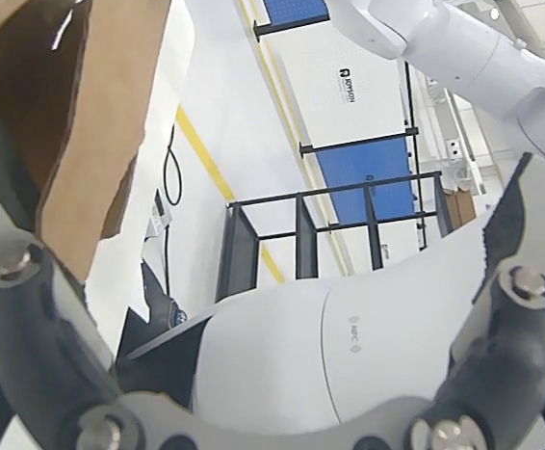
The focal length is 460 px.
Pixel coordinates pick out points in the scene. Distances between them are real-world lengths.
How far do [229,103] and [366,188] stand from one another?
39.26 inches

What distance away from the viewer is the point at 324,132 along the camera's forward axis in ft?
13.260

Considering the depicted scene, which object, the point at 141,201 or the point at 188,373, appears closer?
the point at 141,201

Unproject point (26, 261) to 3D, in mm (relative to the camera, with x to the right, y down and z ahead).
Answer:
(-42, 6, 81)

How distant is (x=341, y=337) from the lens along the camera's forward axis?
1.721 feet

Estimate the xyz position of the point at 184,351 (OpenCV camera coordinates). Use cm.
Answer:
(-12.9, 18.1, 72.0)

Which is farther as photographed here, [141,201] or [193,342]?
[193,342]

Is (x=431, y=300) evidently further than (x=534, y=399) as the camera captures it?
Yes

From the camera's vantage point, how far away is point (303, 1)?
3129 mm

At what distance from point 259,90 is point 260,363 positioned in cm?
297.8

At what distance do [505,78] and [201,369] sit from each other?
1.704 feet

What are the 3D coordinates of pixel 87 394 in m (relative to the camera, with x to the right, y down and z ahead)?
(-0.026, 0.024, 0.071)

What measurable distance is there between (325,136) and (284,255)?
1.391m

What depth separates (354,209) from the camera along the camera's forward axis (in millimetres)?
3697

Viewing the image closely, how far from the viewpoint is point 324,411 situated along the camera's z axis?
1.659 ft

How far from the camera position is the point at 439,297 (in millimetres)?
479

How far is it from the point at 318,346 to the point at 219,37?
8.150ft

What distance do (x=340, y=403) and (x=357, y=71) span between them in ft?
11.260

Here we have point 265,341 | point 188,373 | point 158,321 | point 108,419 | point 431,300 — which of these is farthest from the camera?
point 158,321

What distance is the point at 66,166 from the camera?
0.343ft

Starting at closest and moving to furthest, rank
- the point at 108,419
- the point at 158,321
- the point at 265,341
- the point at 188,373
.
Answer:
the point at 108,419 → the point at 265,341 → the point at 188,373 → the point at 158,321

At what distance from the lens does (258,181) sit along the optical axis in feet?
9.831

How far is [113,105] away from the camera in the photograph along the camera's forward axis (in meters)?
0.126
